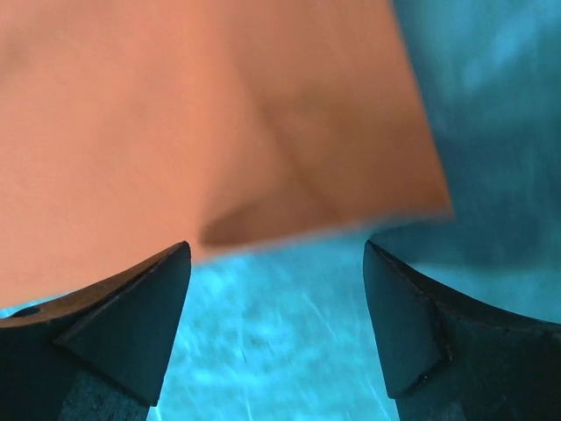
> Which is further into the scene, point (223,117) or point (317,254)? Answer in a sentence.
Point (317,254) is deeper.
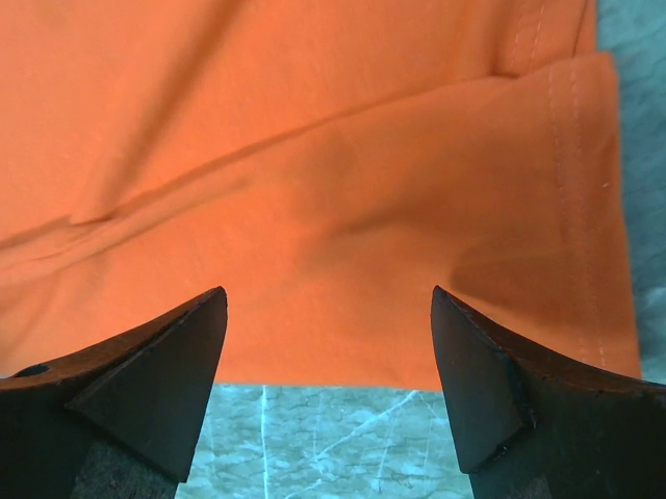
> Which is further into the scene, point (271,482) or point (29,197)? Answer in a sentence.
Point (271,482) is deeper.
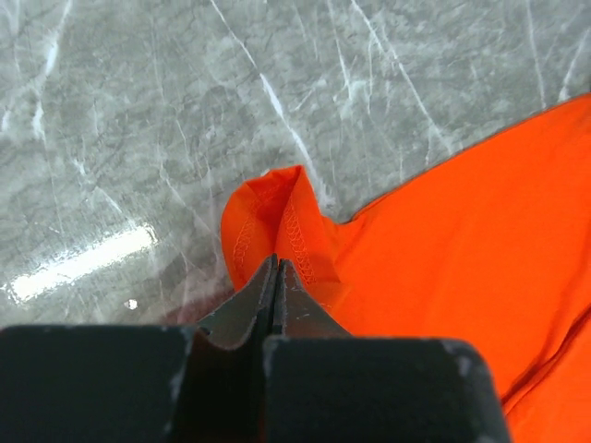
> Which is further into the scene, point (264,143) or point (29,389)? Answer in a sentence.
Point (264,143) is deeper.
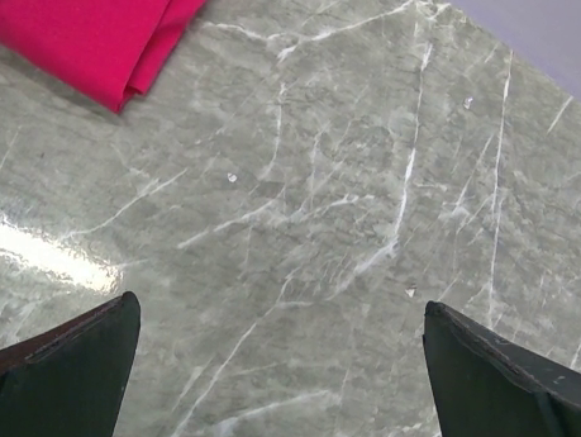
> Which is further into the scene, point (129,46) or point (409,60)? Answer in a sentence.
Point (409,60) is deeper.
